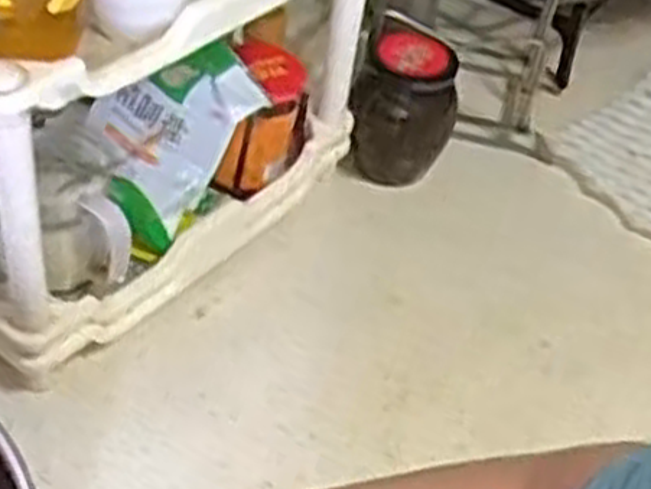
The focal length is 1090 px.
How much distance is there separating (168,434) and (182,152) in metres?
0.20

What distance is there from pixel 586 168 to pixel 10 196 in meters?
0.53

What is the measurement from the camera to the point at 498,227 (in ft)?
2.92

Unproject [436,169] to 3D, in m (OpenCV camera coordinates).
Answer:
(0.095, -0.064, 0.935)

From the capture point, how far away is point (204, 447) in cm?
71.5

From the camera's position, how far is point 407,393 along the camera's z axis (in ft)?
2.52

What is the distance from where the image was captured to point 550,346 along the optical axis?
32.24 inches

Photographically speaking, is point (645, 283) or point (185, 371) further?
point (645, 283)

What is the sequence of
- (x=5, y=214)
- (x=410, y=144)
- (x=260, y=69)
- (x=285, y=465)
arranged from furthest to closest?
(x=410, y=144) → (x=260, y=69) → (x=285, y=465) → (x=5, y=214)

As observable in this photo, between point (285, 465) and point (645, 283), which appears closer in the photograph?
point (285, 465)

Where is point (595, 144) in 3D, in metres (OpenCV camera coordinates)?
(0.239, -0.088, 0.972)

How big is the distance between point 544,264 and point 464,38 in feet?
1.05

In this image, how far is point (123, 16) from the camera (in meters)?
0.65

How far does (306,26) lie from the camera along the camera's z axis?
110.4cm

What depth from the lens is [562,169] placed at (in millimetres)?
954

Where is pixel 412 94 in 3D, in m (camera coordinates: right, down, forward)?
(0.068, -0.118, 0.861)

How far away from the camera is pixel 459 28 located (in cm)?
109.2

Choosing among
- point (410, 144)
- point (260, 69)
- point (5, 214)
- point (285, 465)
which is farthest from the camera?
point (410, 144)

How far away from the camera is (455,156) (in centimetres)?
95.6

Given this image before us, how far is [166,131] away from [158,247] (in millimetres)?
89

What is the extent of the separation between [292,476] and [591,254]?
326 mm

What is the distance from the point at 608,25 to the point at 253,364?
1.890 feet

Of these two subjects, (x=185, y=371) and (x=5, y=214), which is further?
(x=185, y=371)
